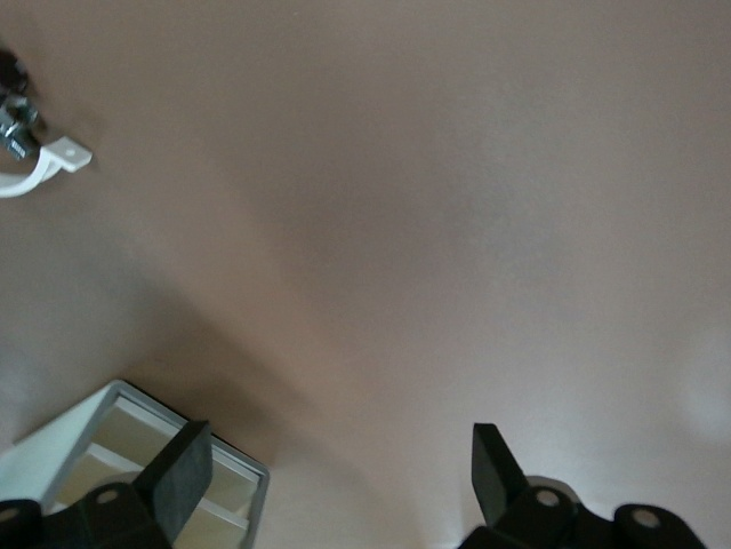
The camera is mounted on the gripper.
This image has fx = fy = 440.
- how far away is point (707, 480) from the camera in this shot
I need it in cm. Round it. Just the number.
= 58
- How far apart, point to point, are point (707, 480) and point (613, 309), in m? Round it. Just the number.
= 0.37
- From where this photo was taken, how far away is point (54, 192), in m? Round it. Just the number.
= 0.39
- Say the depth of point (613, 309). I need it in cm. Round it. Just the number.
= 41
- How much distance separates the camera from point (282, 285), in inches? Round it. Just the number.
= 17
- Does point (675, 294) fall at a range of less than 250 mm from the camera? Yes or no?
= no
